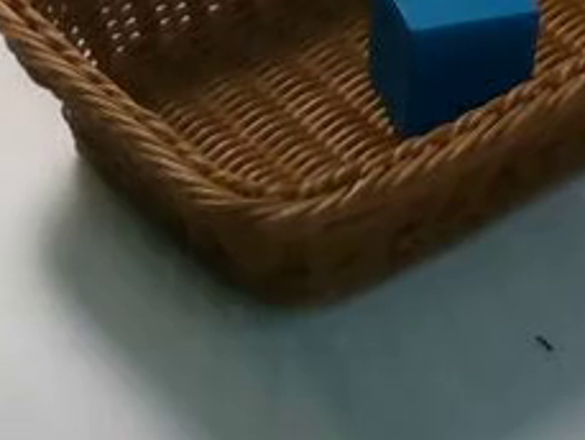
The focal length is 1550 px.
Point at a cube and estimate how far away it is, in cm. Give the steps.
Location: (450, 31)
Edges: (370, 53), (537, 26)
Size in the image = sqrt((537 - 370)^2 + (53 - 26)^2) = 169 px
Real size ≈ 6.5 cm
Distance = focal length * real size / size in the image = 1550 * 6.5 / 169 = 59.6 cm
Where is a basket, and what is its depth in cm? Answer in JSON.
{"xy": [292, 211], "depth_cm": 49.2}
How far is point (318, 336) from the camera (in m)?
0.549
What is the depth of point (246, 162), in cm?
59.8
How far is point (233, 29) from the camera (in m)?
0.652
